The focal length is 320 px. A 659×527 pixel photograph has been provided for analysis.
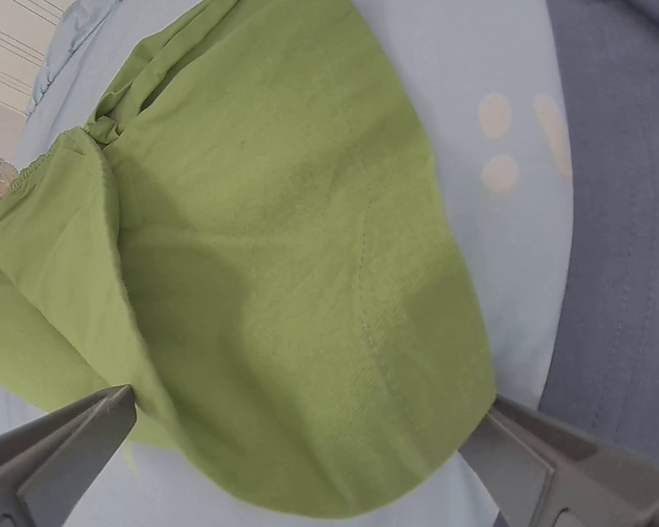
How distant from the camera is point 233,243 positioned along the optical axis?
11.1cm

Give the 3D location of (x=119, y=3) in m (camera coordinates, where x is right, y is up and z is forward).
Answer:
(-0.419, 0.540, 0.436)

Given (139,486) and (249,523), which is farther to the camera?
(139,486)

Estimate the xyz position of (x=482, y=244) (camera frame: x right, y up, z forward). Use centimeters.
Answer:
(4.1, 0.4, 8.2)

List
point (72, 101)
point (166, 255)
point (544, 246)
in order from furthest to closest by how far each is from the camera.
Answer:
point (72, 101)
point (166, 255)
point (544, 246)

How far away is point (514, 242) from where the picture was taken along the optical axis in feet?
0.26

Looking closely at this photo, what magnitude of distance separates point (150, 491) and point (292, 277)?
0.13 meters

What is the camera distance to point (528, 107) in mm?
81

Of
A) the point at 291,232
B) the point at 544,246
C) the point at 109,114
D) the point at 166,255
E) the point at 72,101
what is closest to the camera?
the point at 544,246

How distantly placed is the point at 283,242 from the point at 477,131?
2.74 inches

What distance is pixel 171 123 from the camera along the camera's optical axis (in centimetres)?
15.4

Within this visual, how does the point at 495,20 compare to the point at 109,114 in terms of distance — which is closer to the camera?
the point at 495,20

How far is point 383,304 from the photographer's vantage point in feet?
0.28

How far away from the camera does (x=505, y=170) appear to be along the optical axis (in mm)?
82

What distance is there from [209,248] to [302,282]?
4.3 centimetres

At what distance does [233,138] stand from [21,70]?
2.21 m

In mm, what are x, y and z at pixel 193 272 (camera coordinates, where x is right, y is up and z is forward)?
(-52, -4, 116)

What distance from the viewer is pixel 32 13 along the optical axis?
0.77 m

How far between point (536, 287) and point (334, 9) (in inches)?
5.14

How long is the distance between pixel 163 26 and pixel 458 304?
35.6 centimetres

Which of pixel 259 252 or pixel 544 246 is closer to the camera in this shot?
pixel 544 246

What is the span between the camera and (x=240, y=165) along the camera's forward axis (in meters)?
0.12

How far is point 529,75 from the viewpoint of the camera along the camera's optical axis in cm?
8.2
